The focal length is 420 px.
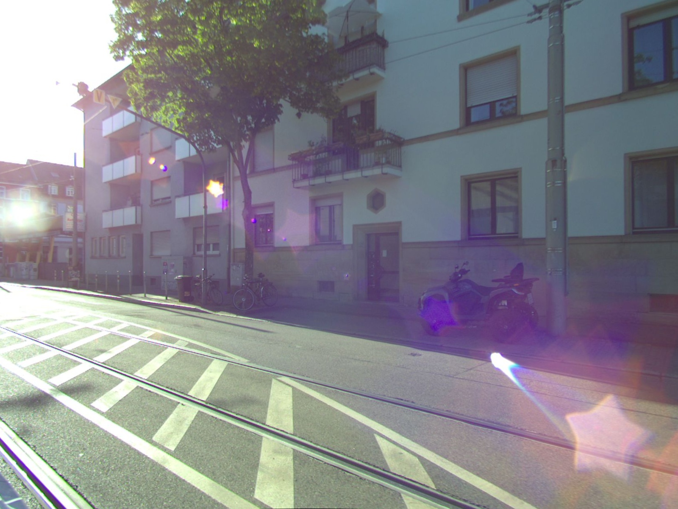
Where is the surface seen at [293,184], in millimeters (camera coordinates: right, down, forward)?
(-1767, -2612, 16085)

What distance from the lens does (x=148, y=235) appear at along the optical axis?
23.1 m

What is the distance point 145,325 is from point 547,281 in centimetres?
1000

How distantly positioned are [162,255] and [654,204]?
2082 centimetres

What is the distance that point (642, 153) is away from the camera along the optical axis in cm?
951

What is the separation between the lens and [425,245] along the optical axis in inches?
496

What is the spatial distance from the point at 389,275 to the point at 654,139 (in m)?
7.45

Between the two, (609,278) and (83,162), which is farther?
(83,162)

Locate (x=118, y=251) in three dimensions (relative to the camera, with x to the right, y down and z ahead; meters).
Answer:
(-13.79, -0.20, 25.68)

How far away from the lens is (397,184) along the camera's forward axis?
13.2 m

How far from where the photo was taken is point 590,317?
33.0 ft

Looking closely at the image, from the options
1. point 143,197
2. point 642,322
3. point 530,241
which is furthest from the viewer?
point 143,197

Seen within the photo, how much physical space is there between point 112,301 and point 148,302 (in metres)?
2.76

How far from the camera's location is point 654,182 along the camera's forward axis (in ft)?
32.5

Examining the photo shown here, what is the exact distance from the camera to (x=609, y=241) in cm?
985

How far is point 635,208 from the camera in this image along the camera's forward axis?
32.1ft

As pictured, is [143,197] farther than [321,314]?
Yes

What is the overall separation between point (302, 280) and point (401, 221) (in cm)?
460

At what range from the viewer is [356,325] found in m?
10.8

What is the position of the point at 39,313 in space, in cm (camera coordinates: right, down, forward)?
(-947, 180, 1283)

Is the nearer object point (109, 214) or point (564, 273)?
point (564, 273)

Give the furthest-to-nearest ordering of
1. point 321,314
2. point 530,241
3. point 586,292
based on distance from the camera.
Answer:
point 321,314 > point 530,241 > point 586,292

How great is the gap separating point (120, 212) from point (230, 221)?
10235 mm
